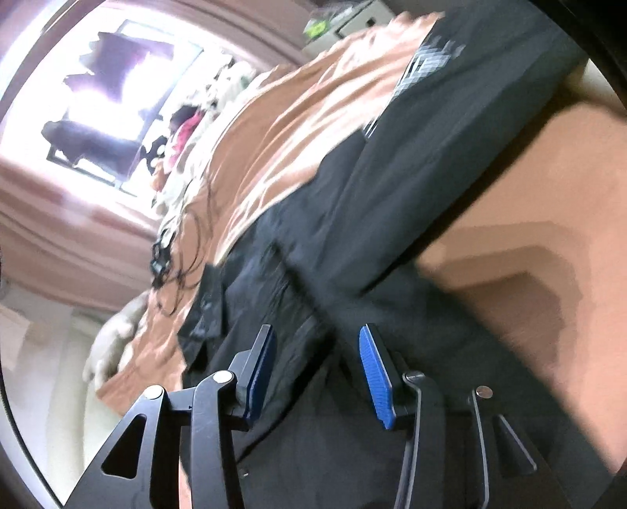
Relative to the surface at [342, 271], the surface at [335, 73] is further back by 7.0 in.
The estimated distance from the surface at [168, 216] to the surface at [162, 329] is 24.8 in.
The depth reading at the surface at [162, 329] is 22.9 in.
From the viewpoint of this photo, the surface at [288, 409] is 6.3 in away.
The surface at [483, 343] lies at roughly 3.6 in from the camera.
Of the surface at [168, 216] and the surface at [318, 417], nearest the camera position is the surface at [318, 417].
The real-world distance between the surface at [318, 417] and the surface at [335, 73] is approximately 19.9 in.
